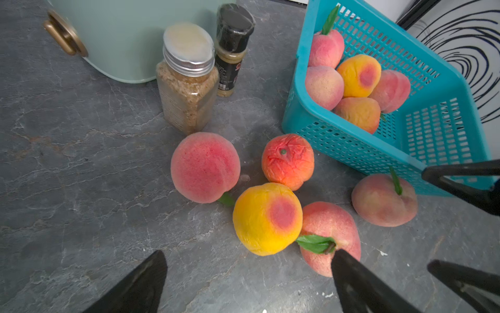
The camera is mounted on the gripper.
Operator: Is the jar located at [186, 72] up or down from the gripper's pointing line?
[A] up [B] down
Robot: [A]
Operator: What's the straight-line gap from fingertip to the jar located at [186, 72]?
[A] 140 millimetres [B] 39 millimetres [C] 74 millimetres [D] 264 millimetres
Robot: [A]
